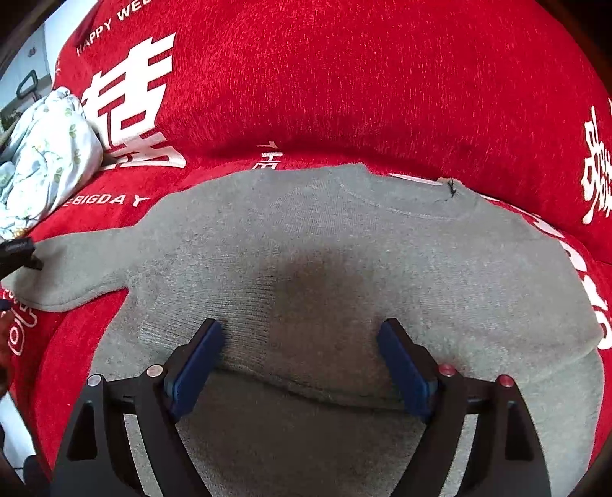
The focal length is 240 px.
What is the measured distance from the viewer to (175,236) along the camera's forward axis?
0.174m

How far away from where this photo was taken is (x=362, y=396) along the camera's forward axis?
9.0 cm

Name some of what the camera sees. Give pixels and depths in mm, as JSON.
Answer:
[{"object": "fold ridge", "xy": [306, 390], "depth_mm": 95}, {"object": "grey knit sweater", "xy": [344, 237], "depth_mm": 170}, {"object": "red sofa cover", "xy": [344, 77], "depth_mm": 188}]

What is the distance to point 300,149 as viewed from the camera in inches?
11.23

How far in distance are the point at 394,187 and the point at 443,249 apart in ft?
0.328

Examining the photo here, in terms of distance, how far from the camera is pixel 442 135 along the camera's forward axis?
0.649 ft

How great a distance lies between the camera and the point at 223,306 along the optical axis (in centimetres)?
13.0

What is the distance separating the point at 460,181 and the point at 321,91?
0.671ft

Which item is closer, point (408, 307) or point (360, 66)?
point (408, 307)

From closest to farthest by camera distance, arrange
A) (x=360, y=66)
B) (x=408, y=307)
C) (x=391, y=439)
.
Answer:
(x=391, y=439) → (x=408, y=307) → (x=360, y=66)

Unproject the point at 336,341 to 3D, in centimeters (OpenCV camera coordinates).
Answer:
(1.8, 4.0, 11.2)

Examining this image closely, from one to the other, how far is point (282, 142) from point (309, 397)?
28.5 centimetres

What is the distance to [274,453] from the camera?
0.255 ft

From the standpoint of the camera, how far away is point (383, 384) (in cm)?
9.2

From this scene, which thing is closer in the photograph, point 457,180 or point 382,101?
point 382,101

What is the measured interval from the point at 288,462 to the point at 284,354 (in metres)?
0.054

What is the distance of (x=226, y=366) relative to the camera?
0.104m

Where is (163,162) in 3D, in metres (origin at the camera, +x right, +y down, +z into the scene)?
(-0.263, -0.190, 0.367)
